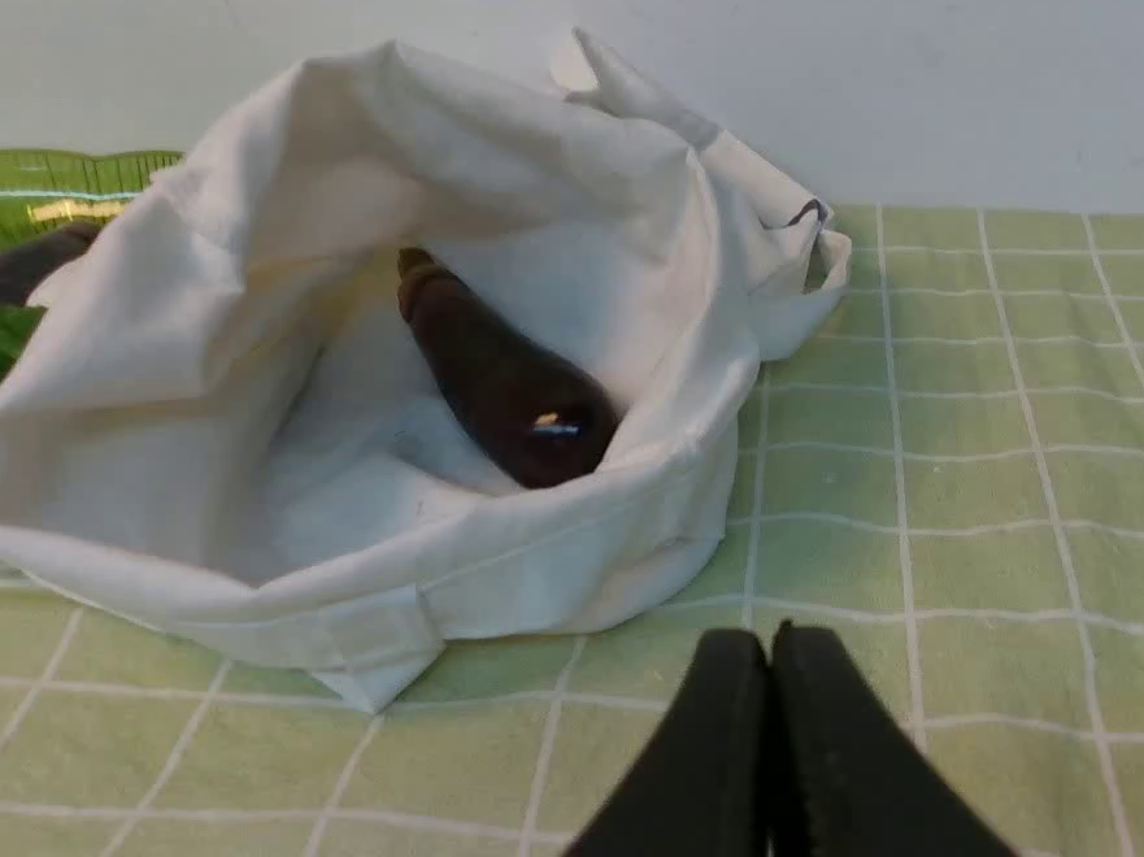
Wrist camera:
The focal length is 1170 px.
[INFO] the bag breadth: 185 mm
[INFO] the bag depth from viewpoint: 415 mm
